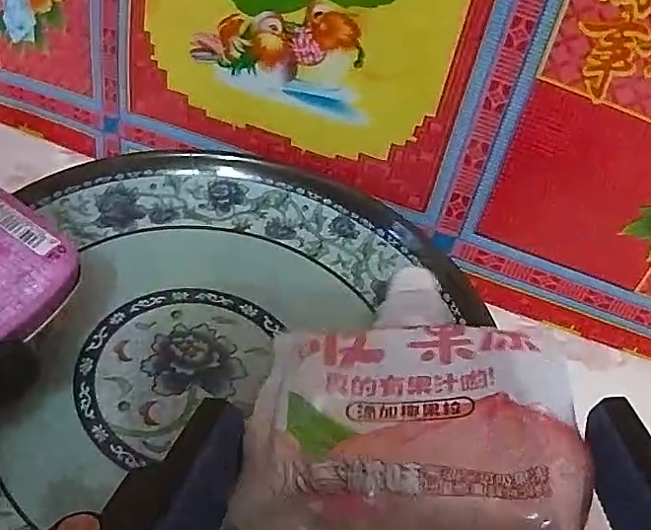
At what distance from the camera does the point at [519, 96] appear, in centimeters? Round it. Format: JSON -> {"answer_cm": 17}
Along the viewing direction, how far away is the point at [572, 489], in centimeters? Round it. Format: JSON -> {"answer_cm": 10}
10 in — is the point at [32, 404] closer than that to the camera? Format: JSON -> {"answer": true}
